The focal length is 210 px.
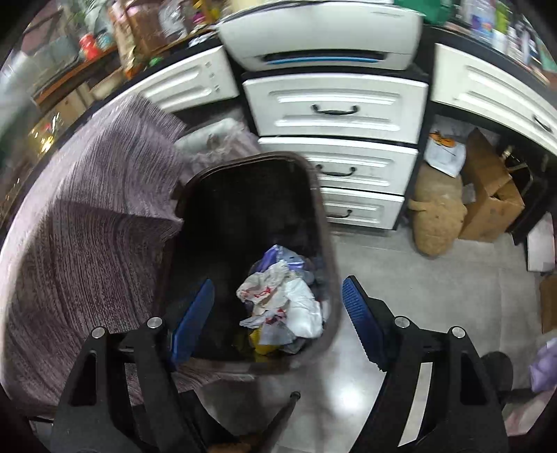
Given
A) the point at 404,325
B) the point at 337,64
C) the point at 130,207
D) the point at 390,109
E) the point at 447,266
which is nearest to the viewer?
the point at 404,325

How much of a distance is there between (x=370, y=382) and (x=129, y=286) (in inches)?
27.44

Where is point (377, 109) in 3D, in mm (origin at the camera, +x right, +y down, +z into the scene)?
(226, -267, 405)

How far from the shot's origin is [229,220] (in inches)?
16.40

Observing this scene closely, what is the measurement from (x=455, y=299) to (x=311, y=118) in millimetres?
793

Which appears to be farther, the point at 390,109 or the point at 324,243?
the point at 390,109

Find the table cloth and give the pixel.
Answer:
(87, 227)

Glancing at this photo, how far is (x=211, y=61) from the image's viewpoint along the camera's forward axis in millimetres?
384

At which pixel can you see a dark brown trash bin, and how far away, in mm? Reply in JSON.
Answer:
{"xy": [324, 244], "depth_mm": 217}

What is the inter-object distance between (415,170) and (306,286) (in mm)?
447

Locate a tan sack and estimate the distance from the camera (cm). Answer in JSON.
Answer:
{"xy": [435, 216], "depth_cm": 56.6}

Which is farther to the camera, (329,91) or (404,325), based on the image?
(329,91)

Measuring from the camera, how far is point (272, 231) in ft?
1.55

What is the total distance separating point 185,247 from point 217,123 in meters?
0.42

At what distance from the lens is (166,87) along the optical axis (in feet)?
1.51

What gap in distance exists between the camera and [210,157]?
603mm

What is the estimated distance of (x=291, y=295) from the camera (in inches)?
15.05

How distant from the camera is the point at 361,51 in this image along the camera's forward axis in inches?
11.49

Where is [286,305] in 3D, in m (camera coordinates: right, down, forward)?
(0.012, 0.147, 0.378)

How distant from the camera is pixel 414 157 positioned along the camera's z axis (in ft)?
1.49
